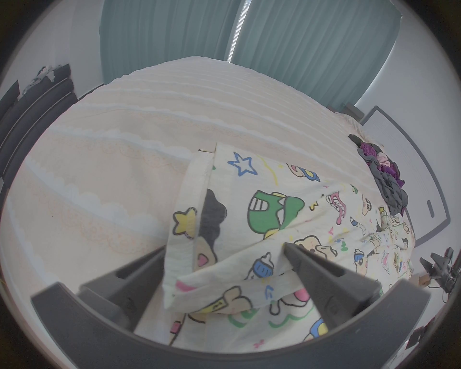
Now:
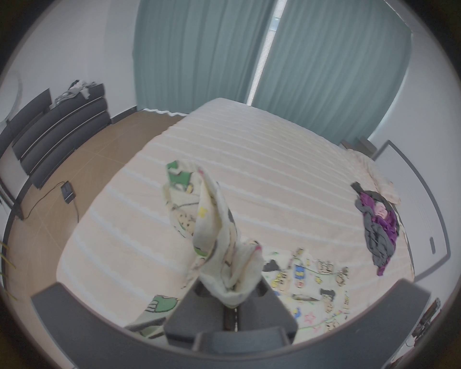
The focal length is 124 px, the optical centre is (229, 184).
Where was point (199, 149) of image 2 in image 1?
[167, 77]
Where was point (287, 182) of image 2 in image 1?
[285, 110]
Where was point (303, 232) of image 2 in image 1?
[324, 159]
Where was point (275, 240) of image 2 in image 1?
[294, 160]
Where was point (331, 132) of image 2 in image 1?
[316, 96]
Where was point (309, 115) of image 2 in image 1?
[294, 78]
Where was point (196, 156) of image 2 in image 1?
[163, 81]
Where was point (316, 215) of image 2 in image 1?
[329, 147]
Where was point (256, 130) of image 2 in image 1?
[239, 74]
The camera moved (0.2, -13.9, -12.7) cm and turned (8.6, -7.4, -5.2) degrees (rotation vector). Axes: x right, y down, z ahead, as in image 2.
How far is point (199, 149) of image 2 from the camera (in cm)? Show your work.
In image 1: (167, 77)
Lens distortion: too large to triangulate
Depth ≈ 44.6 cm
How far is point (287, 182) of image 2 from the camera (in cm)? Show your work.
In image 1: (285, 110)
Lens distortion: too large to triangulate
Depth ≈ 43.1 cm
